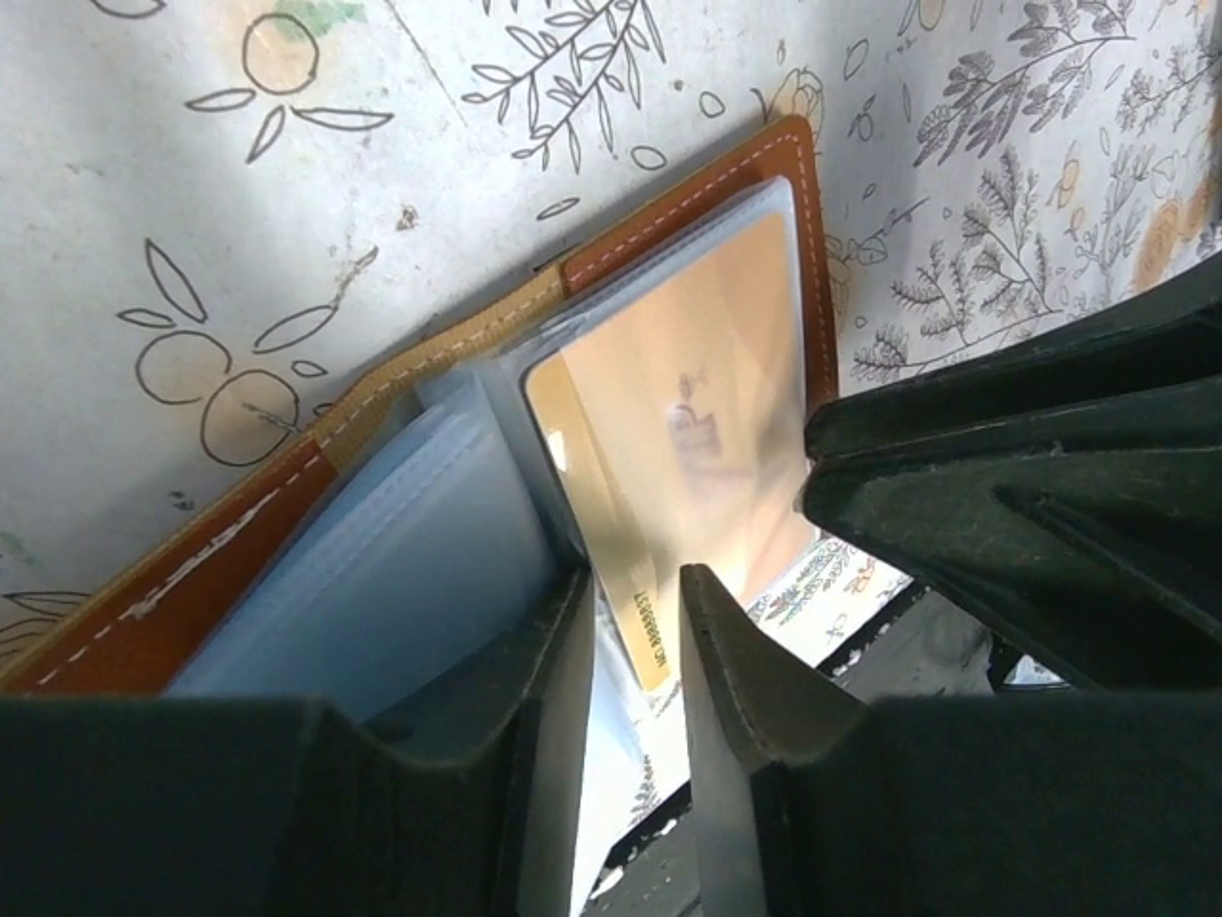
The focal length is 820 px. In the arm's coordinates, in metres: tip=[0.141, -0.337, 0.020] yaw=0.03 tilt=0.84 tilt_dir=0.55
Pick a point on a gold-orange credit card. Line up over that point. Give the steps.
Gold-orange credit card: pixel (676, 402)
Where the gripper would land: (630, 566)
Gap right in the image ≈ 0.010 m
Gap up in the image ≈ 0.030 m
Image right, in the arm's axes = (cos(yaw), sin(yaw)) = (cos(0.03), sin(0.03)) = (1.000, 0.030)
Image up, in the arm's axes = (-sin(yaw), cos(yaw)) = (-0.030, 1.000)
Move = gap right * image right + gap up * image up = 0.010 * (1.000, 0.030) + 0.030 * (-0.030, 1.000) = (0.009, 0.030) m
Goal = tip + move = (0.141, -0.337) + (0.009, 0.030) = (0.150, -0.307) m
Length of the move = sqrt(0.009^2 + 0.030^2) = 0.031 m
Already lined up (within 0.02 m)? 0.031 >= 0.02, so no
